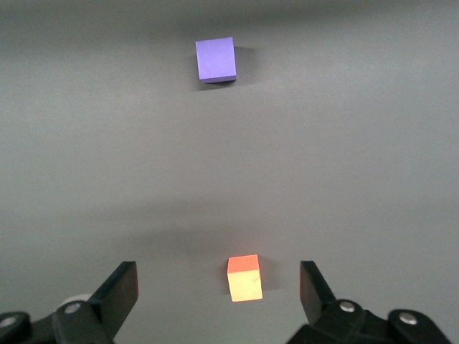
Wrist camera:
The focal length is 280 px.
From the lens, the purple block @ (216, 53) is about 18 inches away.
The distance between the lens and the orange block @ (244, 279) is 21 inches.
